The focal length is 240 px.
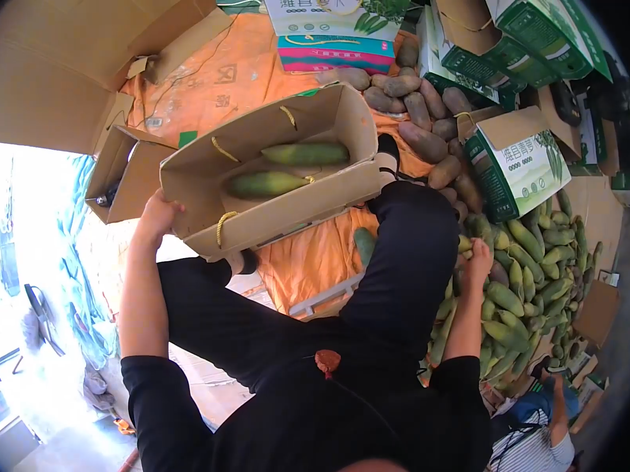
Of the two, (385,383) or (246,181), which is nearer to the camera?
(385,383)

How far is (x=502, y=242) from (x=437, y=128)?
42.3 centimetres

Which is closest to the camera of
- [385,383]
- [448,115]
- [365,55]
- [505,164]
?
[385,383]

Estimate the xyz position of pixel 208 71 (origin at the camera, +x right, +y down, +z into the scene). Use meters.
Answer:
(-0.374, -0.607, 0.669)

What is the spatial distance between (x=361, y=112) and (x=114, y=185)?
0.730 meters

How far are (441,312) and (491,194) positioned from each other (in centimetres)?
38.7

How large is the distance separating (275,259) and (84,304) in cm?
113.8

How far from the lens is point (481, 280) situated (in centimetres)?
42.0

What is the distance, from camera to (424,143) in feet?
1.994

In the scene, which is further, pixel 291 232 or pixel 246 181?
pixel 291 232

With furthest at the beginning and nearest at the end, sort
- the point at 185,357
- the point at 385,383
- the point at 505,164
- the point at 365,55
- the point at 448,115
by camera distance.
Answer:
1. the point at 185,357
2. the point at 448,115
3. the point at 365,55
4. the point at 505,164
5. the point at 385,383

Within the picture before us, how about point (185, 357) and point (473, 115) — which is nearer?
point (473, 115)

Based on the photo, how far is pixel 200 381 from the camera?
2.688 feet

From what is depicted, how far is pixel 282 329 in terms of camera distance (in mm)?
437

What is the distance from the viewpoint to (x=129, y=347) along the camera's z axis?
228 mm

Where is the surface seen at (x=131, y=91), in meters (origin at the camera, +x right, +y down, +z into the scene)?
(-0.753, -0.618, 0.653)

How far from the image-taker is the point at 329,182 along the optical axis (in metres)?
0.363

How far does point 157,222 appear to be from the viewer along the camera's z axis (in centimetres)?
30.4

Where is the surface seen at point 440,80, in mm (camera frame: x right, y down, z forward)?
(403, -478, 562)

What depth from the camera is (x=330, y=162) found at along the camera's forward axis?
1.862 feet

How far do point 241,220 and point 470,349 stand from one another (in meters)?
0.488

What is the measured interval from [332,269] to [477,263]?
0.431 meters

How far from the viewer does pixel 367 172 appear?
0.368 metres
